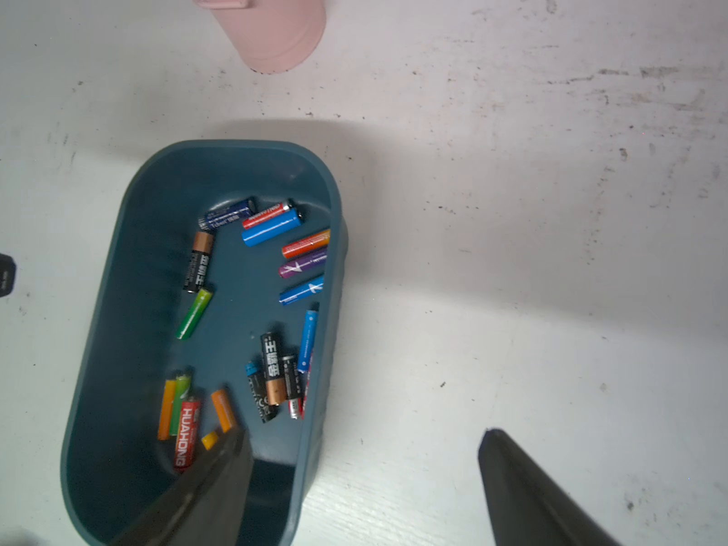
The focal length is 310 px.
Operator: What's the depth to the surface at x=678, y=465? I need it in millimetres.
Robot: The surface at x=678, y=465 sits about 186 millimetres away.
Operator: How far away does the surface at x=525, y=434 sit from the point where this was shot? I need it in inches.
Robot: 7.9 inches or so.
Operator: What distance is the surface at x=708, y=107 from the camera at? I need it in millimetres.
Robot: Close to 214 millimetres.
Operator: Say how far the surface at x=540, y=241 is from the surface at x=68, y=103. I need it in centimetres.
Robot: About 48.5 centimetres.
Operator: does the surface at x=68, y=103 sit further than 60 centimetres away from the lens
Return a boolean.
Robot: False
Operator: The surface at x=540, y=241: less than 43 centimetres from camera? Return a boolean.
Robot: True
